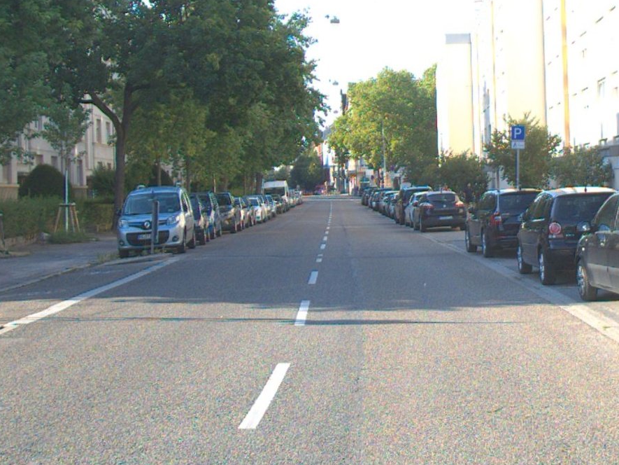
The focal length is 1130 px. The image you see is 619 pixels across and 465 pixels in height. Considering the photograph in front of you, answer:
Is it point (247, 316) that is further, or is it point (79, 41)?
point (79, 41)

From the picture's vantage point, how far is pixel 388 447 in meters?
7.19

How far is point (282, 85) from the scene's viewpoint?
45.5 m

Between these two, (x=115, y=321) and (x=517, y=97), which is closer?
(x=115, y=321)

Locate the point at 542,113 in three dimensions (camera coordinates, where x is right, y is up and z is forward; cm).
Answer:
(1541, 749, 7358)

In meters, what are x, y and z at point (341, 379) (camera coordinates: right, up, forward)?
(0.28, -1.21, 9.92)

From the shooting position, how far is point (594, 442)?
7.20 meters

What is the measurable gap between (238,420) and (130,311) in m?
8.03

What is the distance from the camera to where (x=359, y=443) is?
727 cm

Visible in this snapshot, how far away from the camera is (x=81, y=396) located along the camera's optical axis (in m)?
9.26

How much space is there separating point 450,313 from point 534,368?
190 inches

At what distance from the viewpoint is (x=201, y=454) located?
7.06 m

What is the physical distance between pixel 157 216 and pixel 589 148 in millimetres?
34176

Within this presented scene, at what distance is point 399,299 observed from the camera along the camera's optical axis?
1713 cm

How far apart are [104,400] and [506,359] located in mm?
3873

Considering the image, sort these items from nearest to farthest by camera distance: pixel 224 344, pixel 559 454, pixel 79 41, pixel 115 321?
pixel 559 454
pixel 224 344
pixel 115 321
pixel 79 41

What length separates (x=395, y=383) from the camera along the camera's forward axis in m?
9.52

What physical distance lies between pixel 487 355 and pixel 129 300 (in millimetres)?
7858

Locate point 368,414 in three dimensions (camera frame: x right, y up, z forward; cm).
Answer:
(43, -126, 825)

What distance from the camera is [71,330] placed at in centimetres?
1389

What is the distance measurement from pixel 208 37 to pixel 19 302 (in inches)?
1024

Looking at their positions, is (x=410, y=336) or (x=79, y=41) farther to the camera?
(x=79, y=41)

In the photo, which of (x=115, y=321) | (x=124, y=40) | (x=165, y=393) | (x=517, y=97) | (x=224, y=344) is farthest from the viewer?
(x=517, y=97)
